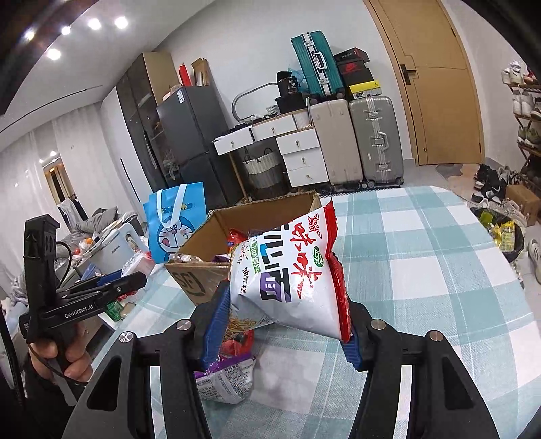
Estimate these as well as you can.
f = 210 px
The spot at pixel 117,324 is at a depth of 45.4 cm.
As far as I can tell, the red packet at 239,341 is 20.8 cm from the camera.
A string stretched from the purple packet at 223,378 to the checked tablecloth at 422,269 would measure 27.1 cm.
Between the checked tablecloth at 422,269 and the spot at pixel 162,237, the lens is nearest to the checked tablecloth at 422,269.
The estimated distance from the red packet at 239,341 to the spot at pixel 189,305 is 16.3 cm.
Depth comparison of the spot at pixel 343,162 and the purple packet at 223,378: the farther is the spot at pixel 343,162.
